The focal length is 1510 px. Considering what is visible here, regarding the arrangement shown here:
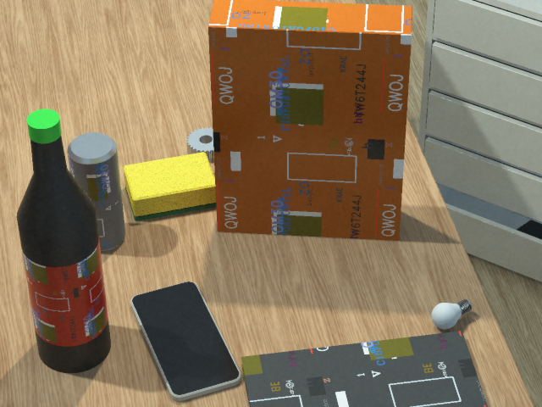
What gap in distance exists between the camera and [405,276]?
5.435 feet

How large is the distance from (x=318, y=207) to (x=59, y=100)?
0.412 m

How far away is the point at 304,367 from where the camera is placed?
5.057ft

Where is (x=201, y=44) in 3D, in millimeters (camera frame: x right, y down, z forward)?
(-91, -209, 1991)

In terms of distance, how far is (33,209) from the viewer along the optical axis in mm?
1429

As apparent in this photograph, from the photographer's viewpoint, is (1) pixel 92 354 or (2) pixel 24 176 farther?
(2) pixel 24 176

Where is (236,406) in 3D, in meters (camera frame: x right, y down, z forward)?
(-0.034, 0.204, 1.518)

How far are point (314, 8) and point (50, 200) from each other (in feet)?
1.133

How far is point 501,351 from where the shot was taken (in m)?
1.571

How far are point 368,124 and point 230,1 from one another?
0.194m

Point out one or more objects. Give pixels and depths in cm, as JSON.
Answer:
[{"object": "can", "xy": [100, 183], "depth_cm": 162.4}, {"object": "sponge", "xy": [170, 186], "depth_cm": 172.4}]

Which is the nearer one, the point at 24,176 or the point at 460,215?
the point at 24,176

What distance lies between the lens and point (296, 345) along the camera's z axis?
5.186 ft

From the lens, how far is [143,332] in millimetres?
1588

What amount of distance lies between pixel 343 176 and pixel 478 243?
4.651 ft

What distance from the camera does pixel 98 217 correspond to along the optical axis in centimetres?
165.4

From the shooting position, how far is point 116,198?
1.653 meters

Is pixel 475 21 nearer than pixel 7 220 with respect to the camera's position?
No
